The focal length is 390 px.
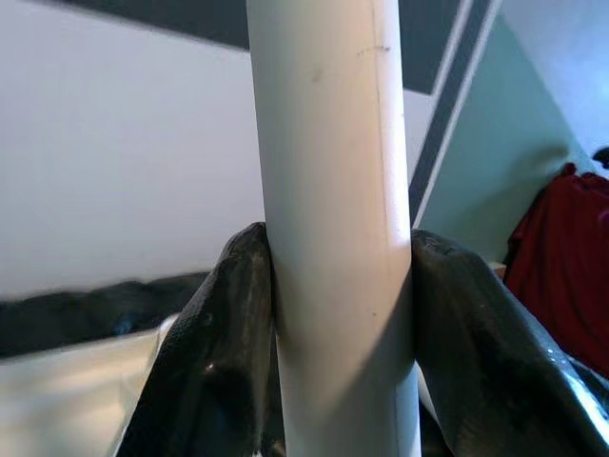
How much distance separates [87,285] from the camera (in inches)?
20.34

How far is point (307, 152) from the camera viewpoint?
0.074m

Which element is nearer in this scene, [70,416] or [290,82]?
[290,82]

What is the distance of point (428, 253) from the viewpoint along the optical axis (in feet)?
0.251

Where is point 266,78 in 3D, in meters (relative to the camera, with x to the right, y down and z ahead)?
(-0.009, -0.030, 0.077)

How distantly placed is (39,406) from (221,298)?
1.174 ft

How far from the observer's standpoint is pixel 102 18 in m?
0.412

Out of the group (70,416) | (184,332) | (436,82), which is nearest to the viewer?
(184,332)

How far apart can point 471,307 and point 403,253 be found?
20 mm

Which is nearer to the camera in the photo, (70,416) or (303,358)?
(303,358)

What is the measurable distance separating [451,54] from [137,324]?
752 mm

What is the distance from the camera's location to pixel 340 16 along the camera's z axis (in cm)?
6.9

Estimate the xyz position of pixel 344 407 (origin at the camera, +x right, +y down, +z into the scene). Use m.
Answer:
(0.007, 0.038, 0.081)

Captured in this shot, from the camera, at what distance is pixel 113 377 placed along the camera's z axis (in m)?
0.357

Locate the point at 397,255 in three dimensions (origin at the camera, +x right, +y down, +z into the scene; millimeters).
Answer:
(18, 6, 78)

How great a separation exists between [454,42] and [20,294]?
2.790 ft

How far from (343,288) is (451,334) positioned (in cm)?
2.1

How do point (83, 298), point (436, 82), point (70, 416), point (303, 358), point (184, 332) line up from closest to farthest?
point (184, 332) < point (303, 358) < point (70, 416) < point (83, 298) < point (436, 82)

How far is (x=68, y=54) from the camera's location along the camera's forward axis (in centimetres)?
40.7

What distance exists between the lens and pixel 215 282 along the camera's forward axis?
70mm

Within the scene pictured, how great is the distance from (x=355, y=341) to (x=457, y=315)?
22 mm

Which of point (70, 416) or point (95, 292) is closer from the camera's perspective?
point (70, 416)

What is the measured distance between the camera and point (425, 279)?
0.076m
